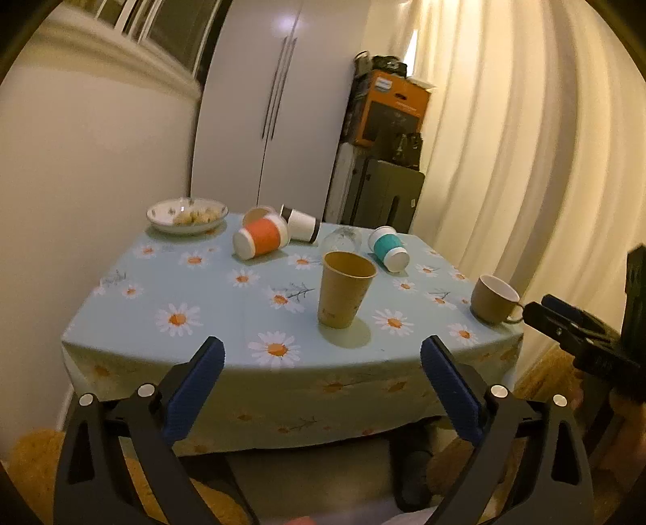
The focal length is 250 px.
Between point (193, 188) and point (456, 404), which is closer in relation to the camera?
point (456, 404)

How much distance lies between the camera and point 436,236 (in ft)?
4.45

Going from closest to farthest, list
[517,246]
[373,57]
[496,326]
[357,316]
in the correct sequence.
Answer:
[357,316]
[496,326]
[517,246]
[373,57]

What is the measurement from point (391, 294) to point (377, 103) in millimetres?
1394

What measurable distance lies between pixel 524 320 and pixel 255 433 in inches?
14.88

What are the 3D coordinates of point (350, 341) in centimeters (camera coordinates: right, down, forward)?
(3.5, 9.4, 31.6)

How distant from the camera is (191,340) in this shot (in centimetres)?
25.5

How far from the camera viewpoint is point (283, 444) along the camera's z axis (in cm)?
35.4

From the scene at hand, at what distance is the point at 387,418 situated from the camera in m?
0.39

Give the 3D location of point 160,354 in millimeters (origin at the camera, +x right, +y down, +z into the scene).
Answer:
(-182, 94, 222)

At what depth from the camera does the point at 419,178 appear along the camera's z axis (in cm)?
136.9

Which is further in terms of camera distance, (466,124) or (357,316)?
(466,124)

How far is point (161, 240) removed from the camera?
0.44 metres

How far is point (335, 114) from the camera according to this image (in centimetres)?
154.0

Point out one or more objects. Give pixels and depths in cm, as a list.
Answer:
- daisy tablecloth table [210,290]: 34.5 cm
- brown paper cup [345,295]: 30.3 cm

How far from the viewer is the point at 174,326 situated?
0.27 metres

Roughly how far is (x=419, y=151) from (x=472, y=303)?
124.7 cm

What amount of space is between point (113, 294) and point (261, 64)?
5.667ft
